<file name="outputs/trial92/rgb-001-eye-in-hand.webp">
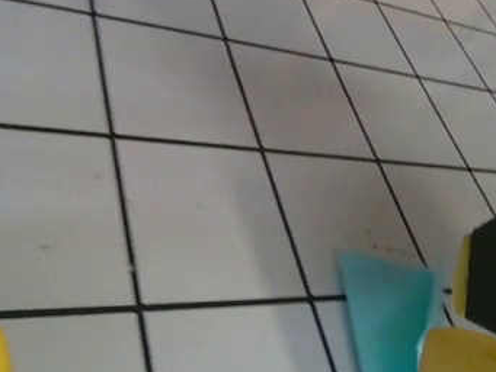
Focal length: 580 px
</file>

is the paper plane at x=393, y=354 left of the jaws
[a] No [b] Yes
a
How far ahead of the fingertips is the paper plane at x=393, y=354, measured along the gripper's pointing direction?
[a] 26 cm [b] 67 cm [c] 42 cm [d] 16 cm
d
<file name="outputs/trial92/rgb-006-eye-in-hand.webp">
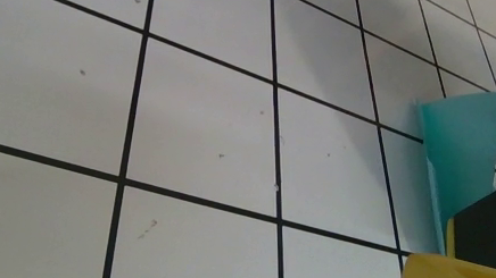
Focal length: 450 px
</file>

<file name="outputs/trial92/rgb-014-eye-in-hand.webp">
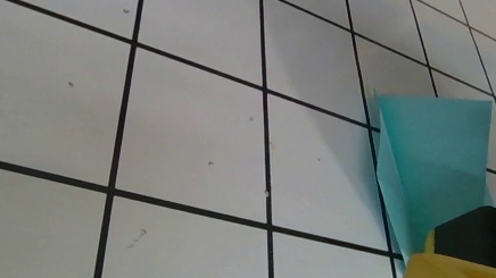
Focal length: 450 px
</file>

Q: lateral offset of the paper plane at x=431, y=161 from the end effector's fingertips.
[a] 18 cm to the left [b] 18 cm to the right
b
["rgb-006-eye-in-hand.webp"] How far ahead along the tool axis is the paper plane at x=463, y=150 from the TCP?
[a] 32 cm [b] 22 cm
b
